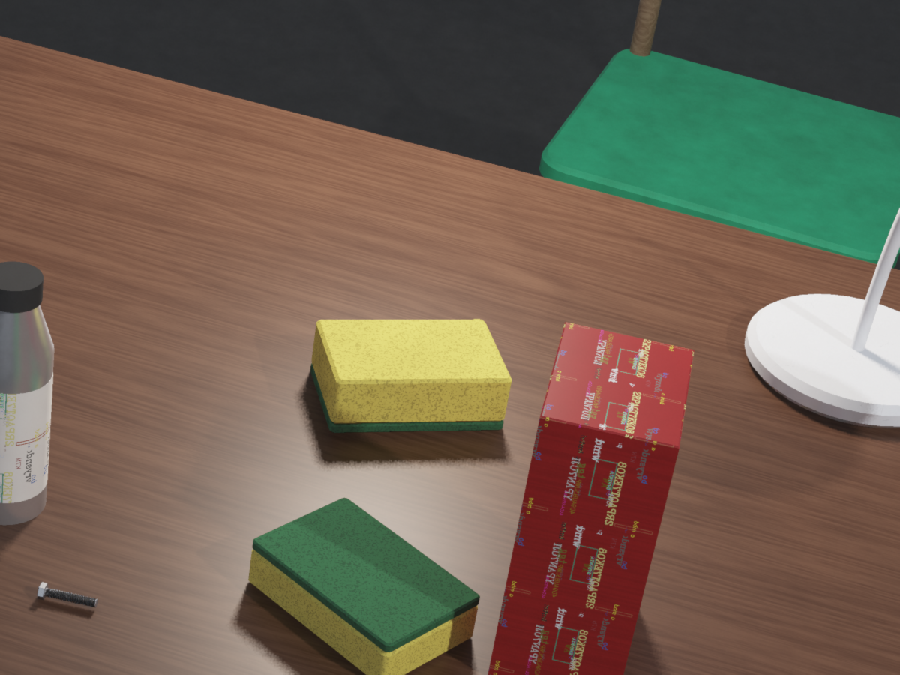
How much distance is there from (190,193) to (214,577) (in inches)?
17.04

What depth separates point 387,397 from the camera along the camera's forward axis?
124.5 cm

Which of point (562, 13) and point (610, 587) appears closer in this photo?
point (610, 587)

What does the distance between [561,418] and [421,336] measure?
0.30m

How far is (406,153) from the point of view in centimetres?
158.2

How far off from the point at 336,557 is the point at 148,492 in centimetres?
13.5

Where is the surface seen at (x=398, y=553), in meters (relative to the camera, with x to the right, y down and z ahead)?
(-0.027, 0.115, 1.112)

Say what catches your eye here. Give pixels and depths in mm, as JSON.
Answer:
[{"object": "sponge", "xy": [409, 375], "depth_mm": 1247}]

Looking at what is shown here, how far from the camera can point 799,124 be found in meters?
2.68

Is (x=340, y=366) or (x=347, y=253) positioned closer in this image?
(x=340, y=366)

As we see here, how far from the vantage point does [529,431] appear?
1283 millimetres

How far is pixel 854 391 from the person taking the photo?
4.415 feet

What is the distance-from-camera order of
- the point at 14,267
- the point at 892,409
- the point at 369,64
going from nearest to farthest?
the point at 14,267 < the point at 892,409 < the point at 369,64

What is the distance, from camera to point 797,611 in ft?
3.83

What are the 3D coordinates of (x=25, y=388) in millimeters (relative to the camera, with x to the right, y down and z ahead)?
(-222, 27, 1088)

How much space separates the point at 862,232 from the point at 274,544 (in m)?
1.48

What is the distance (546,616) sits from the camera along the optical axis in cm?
105.6

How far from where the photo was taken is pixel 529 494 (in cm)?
102.0
